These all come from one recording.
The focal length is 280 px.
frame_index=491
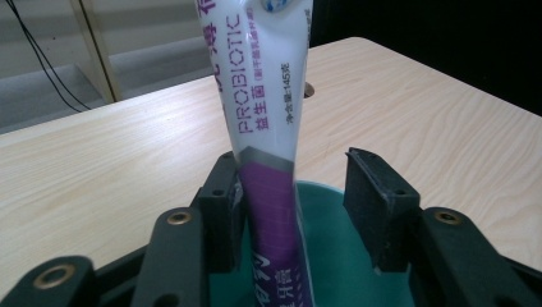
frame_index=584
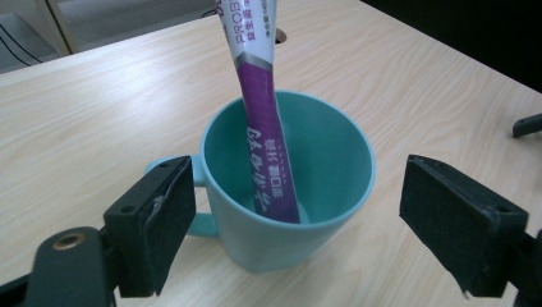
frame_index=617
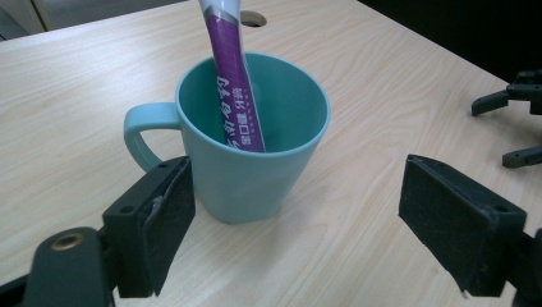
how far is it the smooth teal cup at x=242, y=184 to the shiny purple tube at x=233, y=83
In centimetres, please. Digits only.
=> 5.6
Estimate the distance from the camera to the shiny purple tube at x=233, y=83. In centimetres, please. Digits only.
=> 15.1
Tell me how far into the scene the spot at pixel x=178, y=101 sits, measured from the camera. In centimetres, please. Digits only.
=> 14.2
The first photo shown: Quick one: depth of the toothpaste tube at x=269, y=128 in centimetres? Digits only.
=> 7.3
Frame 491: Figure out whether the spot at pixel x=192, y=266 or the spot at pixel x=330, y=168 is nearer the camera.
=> spot at pixel x=192, y=266
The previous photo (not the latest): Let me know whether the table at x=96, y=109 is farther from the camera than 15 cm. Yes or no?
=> yes
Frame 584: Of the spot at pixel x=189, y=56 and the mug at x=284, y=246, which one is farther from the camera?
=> spot at pixel x=189, y=56
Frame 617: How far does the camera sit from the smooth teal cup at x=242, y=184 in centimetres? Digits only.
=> 15.8
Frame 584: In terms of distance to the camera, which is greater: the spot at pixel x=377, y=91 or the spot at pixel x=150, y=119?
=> spot at pixel x=377, y=91
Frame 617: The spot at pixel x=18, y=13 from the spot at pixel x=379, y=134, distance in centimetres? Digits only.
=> 168.2
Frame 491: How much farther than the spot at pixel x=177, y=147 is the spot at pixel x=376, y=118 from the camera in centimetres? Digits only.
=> 7.3
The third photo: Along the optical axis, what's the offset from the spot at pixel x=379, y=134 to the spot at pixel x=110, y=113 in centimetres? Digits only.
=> -5.2
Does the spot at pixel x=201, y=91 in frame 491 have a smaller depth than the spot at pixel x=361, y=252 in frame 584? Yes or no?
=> no
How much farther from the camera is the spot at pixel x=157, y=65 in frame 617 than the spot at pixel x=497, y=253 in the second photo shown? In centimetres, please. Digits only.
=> 25.0
